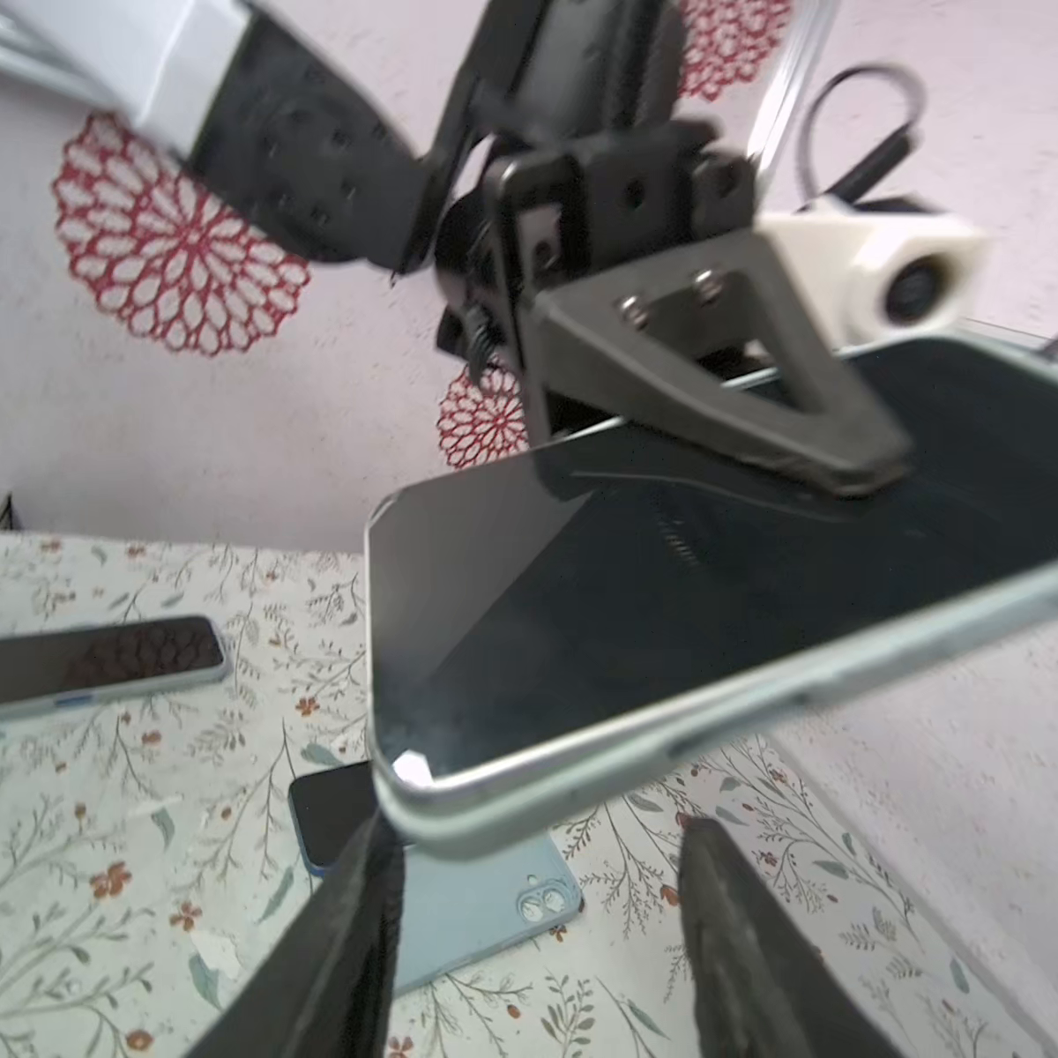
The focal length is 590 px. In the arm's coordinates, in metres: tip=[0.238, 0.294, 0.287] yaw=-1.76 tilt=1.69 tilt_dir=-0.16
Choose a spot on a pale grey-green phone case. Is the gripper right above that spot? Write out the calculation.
Pale grey-green phone case: pixel (830, 682)
Where the gripper would land: (539, 852)
Offset right in the picture ≈ 0.031 m
Offset up in the picture ≈ 0.000 m
Picture right, in the arm's axes = (cos(yaw), sin(yaw)) = (cos(-1.76), sin(-1.76)) = (-0.188, -0.982)
Picture up, in the arm's axes = (-sin(yaw), cos(yaw)) = (0.982, -0.188)
Move = offset right × picture right + offset up × picture up = 0.031 × (-0.188, -0.982) + 0.000 × (0.982, -0.188) = (-0.006, -0.030) m
New position = tip + move = (0.238, 0.294) + (-0.006, -0.030) = (0.232, 0.264) m
Distance to move = √((-0.006)² + (-0.030)²) = 0.031 m
Lined up (within 0.02 m)? 0.031 ≥ 0.02, so no
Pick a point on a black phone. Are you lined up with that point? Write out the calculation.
Black phone: pixel (332, 815)
Where the gripper would land: (539, 852)
Offset right in the picture ≈ -0.063 m
Offset up in the picture ≈ 0.234 m
Picture right, in the arm's axes = (cos(yaw), sin(yaw)) = (cos(-1.76), sin(-1.76)) = (-0.188, -0.982)
Picture up, in the arm's axes = (-sin(yaw), cos(yaw)) = (0.982, -0.188)
Move = offset right × picture right + offset up × picture up = -0.063 × (-0.188, -0.982) + 0.234 × (0.982, -0.188) = (0.242, 0.018) m
New position = tip + move = (0.238, 0.294) + (0.242, 0.018) = (0.480, 0.312) m
Distance to move = √(0.242² + 0.018²) = 0.243 m
Lined up (within 0.02 m)? 0.243 ≥ 0.02, so no
